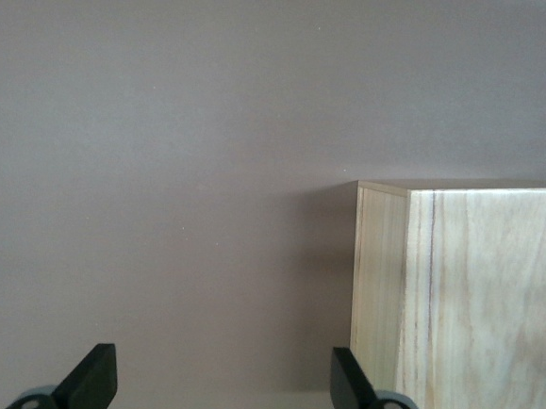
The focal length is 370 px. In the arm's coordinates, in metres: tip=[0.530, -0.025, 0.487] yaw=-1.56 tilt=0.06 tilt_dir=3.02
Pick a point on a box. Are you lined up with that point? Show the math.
Box: at (452, 311)
Spot straight below the gripper: (243, 225)
Error right in the image ≈ 0.265 m
Error up in the image ≈ -0.087 m
Image right, in the arm's axes = (cos(yaw), sin(yaw)) = (cos(-1.56), sin(-1.56)) = (0.011, -1.000)
Image up, in the arm's axes = (-sin(yaw), cos(yaw)) = (1.000, 0.011)
Move = error right * image right + error up * image up = 0.265 * (0.011, -1.000) + (-0.087) * (1.000, 0.011) = (-0.084, -0.266) m
Goal = tip + move = (0.530, -0.025) + (-0.084, -0.266) = (0.446, -0.291) m
Length of the move = sqrt((-0.084)^2 + (-0.266)^2) = 0.279 m
Lined up (within 0.02 m)? 0.279 >= 0.02, so no
